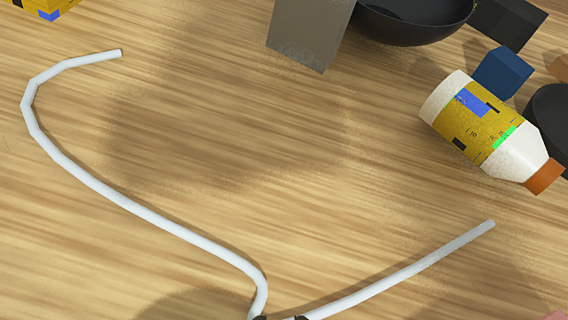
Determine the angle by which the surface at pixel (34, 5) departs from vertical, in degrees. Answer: 0
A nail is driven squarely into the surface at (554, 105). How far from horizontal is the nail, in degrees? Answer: 90
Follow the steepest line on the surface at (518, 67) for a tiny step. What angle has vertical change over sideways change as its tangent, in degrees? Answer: 1
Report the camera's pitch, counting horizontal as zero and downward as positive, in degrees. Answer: 51
